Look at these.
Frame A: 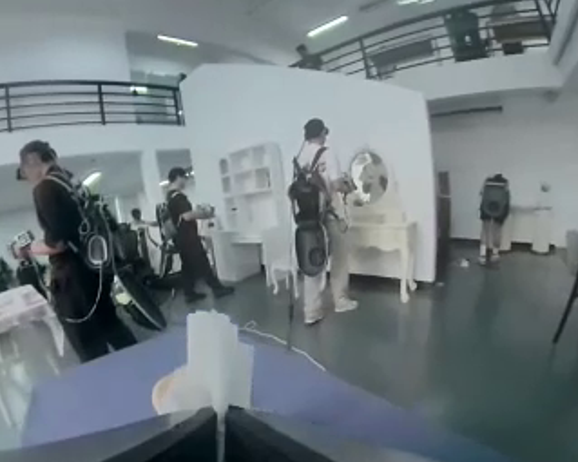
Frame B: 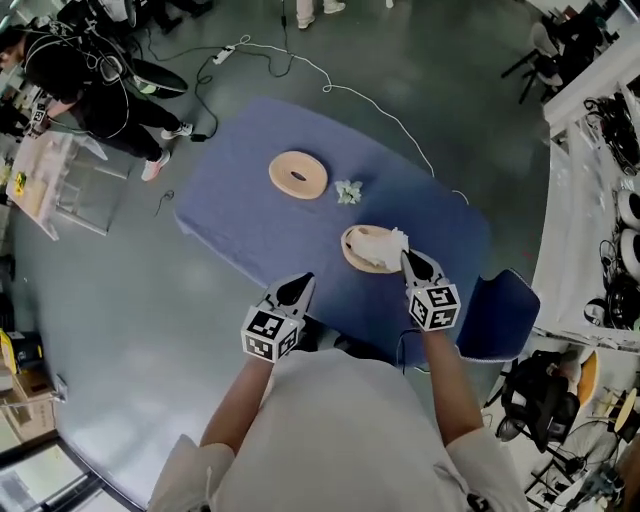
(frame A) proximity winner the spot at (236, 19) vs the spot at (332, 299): spot at (332, 299)
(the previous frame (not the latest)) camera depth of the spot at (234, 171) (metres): 3.99
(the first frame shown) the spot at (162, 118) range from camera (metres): 4.65
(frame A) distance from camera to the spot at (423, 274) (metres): 3.06
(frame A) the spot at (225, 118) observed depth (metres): 4.04
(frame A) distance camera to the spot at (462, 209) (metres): 4.60
